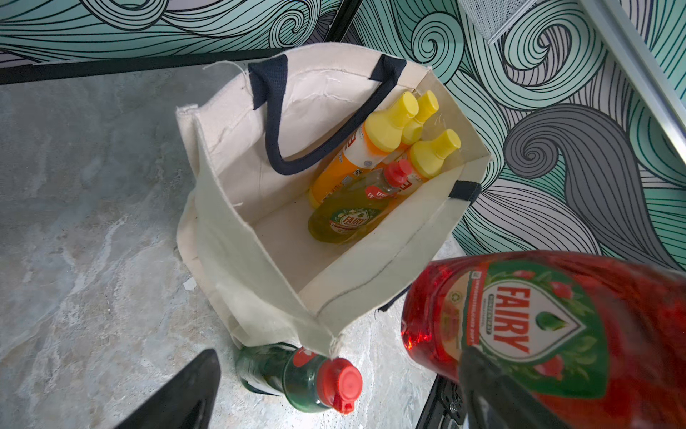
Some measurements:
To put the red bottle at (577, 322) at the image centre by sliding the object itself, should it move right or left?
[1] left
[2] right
[1] left
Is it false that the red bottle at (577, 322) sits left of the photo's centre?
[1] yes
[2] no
[1] yes
